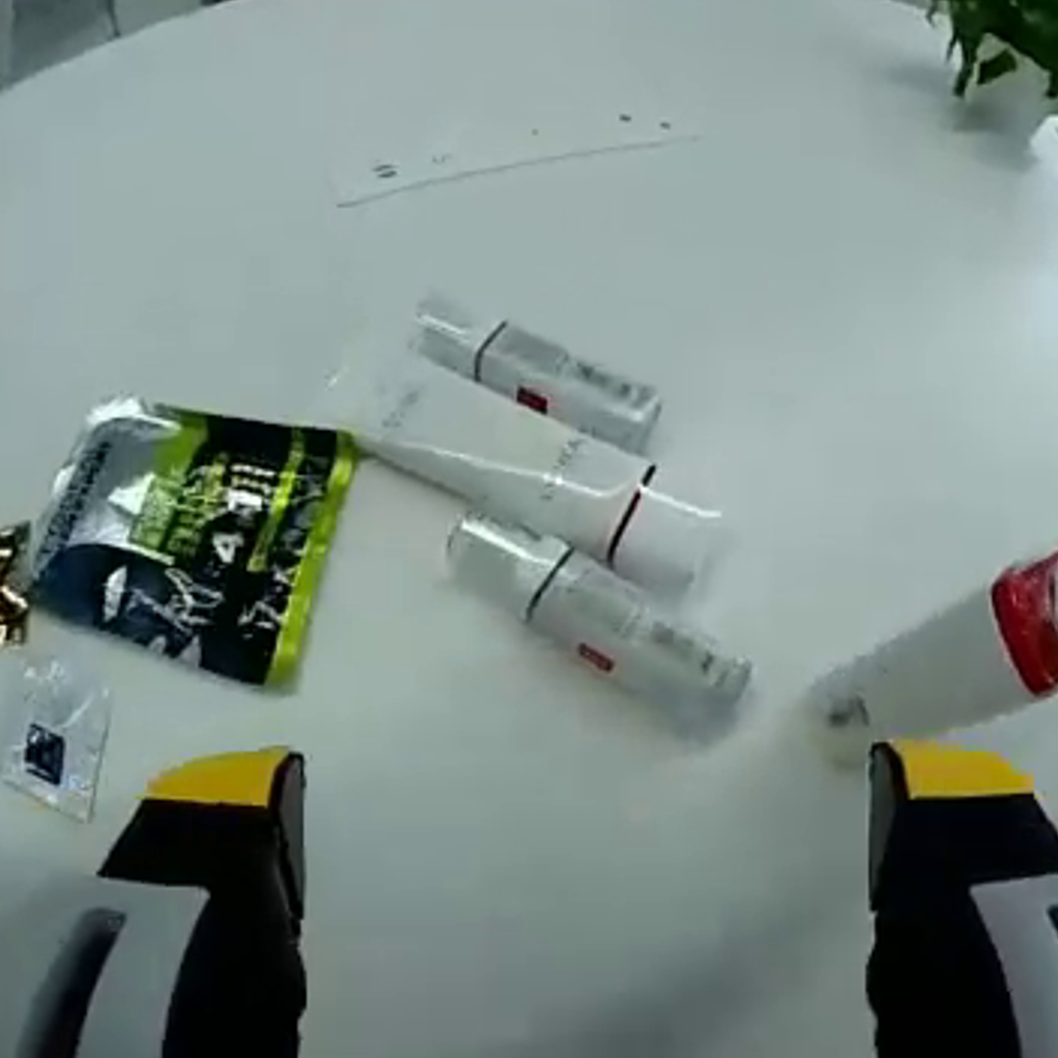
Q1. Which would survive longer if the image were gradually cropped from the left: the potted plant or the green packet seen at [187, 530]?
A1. the potted plant

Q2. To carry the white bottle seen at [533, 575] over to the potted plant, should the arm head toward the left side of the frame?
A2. no

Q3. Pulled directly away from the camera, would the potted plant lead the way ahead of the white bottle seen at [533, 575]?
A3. yes

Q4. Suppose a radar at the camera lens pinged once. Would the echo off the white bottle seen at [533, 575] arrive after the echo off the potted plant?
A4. no

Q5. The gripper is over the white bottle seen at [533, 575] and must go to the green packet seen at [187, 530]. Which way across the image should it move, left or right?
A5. left

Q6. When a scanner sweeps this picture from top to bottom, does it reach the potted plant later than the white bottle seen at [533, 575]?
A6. no

